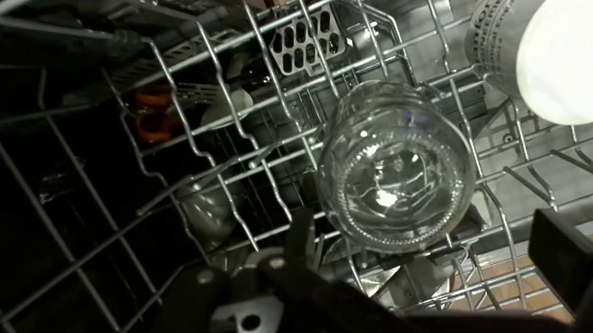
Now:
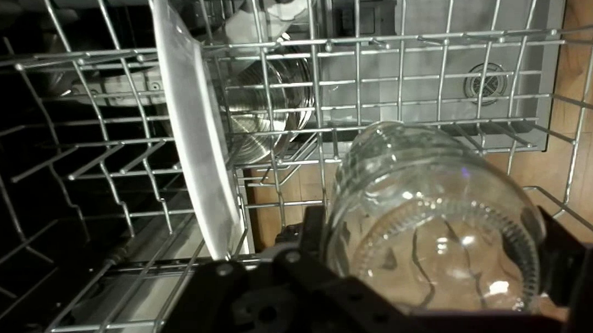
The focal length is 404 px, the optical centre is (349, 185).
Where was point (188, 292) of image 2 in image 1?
on the gripper
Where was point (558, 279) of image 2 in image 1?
on the gripper
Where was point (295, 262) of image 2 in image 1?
on the gripper
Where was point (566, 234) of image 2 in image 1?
on the gripper
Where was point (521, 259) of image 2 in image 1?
moved
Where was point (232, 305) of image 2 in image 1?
on the gripper
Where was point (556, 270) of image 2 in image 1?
on the gripper
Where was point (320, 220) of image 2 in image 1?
on the gripper
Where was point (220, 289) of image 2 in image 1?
on the gripper
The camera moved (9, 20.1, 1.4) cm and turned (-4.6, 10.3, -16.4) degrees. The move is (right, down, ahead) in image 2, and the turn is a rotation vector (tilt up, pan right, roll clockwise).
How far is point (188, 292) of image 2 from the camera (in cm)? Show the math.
Same point in image 1: it moves with the camera, so can't triangulate
Depth by eye ≈ 10.1 cm
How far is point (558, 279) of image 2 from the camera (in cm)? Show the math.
Same point in image 1: it moves with the camera, so can't triangulate
Depth by eye ≈ 13.3 cm
